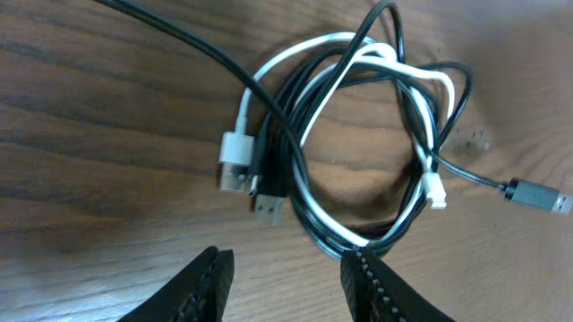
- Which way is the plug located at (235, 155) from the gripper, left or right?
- left
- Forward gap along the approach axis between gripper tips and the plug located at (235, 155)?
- approximately 4.8 centimeters
